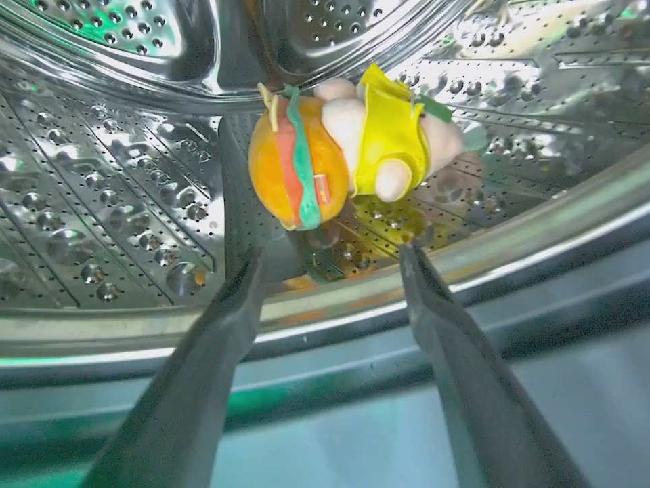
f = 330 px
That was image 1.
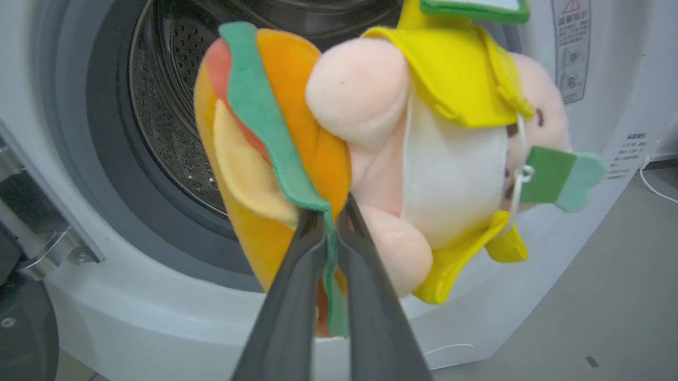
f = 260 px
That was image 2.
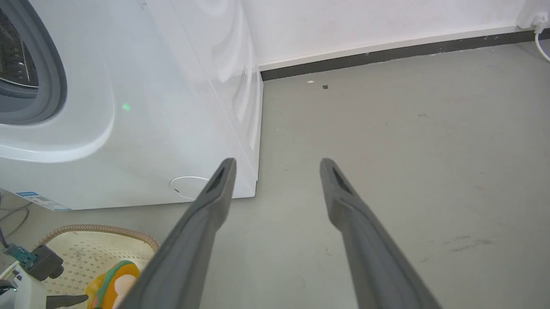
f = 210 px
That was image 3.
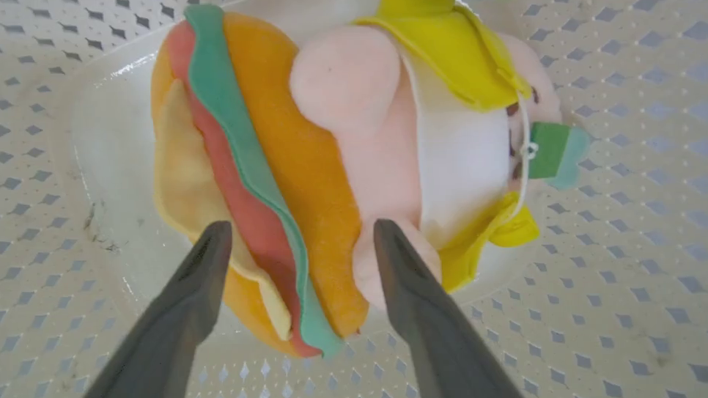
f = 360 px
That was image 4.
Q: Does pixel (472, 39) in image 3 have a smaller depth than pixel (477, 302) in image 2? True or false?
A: false
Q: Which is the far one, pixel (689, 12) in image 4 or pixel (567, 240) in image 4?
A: pixel (567, 240) in image 4
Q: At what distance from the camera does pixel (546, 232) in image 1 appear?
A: roughly 0.123 m
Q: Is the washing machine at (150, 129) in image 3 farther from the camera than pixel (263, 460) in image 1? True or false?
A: true
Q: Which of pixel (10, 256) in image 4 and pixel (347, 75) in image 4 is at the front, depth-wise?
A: pixel (347, 75) in image 4
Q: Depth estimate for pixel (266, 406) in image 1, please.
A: roughly 0.132 m
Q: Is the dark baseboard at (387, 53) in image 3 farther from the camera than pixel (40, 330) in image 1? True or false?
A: true
